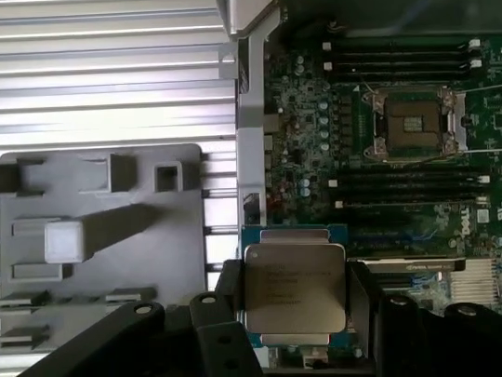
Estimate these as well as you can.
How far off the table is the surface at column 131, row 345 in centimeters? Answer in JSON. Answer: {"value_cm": 29.3}
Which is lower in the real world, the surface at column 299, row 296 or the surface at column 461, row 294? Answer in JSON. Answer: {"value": "surface at column 461, row 294"}
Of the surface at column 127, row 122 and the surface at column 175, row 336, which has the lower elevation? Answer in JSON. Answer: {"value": "surface at column 127, row 122"}
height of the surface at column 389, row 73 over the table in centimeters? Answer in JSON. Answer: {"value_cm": 1.7}
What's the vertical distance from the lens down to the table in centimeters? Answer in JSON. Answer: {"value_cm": 38.7}
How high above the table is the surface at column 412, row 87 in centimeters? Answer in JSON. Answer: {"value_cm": 1.8}
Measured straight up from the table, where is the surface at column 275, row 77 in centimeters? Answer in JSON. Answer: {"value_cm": 1.5}
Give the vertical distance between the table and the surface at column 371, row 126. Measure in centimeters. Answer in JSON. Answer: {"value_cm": 1.6}
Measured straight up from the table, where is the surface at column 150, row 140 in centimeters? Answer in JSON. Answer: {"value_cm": 0.0}
